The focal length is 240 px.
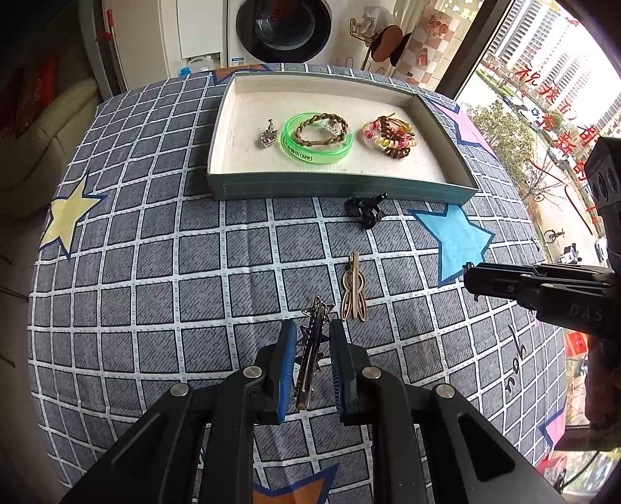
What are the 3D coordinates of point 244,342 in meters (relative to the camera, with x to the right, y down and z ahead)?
(-0.050, 0.056, 0.163)

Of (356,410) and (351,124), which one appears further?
(351,124)

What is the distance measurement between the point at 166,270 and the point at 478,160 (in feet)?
1.530

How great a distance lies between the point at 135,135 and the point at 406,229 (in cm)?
36.3

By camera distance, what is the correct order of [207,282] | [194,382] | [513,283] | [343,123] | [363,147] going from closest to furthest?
[513,283] < [194,382] < [207,282] < [343,123] < [363,147]

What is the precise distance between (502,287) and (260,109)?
32.1cm

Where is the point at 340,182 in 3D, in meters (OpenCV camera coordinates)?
(0.024, -0.073, 0.200)

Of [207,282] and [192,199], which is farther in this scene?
[192,199]

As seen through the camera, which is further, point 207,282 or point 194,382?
point 207,282

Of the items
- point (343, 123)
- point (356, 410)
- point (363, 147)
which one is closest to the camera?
point (356, 410)

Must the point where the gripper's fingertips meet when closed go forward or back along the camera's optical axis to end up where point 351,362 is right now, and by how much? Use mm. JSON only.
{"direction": "back", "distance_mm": 44}

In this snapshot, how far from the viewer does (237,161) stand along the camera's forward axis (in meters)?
0.220

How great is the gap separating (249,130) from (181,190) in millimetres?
108

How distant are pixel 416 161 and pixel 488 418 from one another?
0.314 metres

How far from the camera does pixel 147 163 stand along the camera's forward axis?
0.683 ft

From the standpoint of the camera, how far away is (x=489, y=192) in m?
0.278

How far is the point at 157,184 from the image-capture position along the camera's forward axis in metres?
0.201

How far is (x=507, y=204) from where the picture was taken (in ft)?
0.940

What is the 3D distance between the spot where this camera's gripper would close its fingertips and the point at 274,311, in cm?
5.4

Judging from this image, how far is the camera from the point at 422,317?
0.635ft

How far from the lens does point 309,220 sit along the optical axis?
0.208 metres

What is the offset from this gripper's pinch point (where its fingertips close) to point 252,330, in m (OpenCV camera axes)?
(-0.045, 0.014, 0.038)

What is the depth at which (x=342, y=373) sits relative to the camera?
81mm

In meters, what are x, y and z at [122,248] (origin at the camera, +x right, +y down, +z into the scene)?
(-0.179, -0.015, 0.171)

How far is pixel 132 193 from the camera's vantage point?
19.2cm

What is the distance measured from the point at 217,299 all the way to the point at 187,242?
0.189 feet

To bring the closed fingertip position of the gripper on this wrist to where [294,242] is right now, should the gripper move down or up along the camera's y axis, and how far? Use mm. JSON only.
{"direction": "up", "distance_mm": 54}
